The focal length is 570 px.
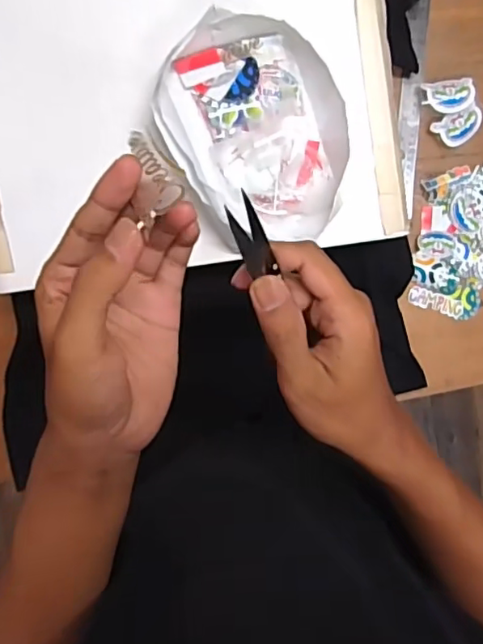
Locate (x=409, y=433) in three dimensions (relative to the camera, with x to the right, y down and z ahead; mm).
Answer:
(107, 70, 344)

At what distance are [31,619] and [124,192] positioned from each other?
25.6 cm

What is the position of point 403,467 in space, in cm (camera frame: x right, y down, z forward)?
(9.9, 8.8, 33.1)

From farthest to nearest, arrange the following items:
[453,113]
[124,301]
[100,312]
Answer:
[453,113] → [124,301] → [100,312]

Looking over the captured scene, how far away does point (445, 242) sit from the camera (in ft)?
2.321

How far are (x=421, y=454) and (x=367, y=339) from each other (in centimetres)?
9.1

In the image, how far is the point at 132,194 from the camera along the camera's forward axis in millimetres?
278

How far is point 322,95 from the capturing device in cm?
51.5

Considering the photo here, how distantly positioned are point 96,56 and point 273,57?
169 mm

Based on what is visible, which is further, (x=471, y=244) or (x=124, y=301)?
(x=471, y=244)

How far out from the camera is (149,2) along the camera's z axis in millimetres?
557

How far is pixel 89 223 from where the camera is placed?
0.954 feet

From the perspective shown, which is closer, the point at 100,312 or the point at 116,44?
the point at 100,312

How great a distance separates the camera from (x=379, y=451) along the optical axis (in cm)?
32.4

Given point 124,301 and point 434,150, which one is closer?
point 124,301

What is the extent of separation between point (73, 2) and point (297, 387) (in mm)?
451

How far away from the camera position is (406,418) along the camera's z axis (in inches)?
13.76

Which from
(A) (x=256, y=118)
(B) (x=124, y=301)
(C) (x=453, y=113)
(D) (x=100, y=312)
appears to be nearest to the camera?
(D) (x=100, y=312)

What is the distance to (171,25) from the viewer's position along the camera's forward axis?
559 millimetres

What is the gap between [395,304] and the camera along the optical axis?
2.291 ft

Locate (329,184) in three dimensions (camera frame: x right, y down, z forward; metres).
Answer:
(0.087, -0.132, 0.534)

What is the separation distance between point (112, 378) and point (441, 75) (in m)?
0.628

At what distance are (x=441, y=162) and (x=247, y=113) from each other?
31.4cm
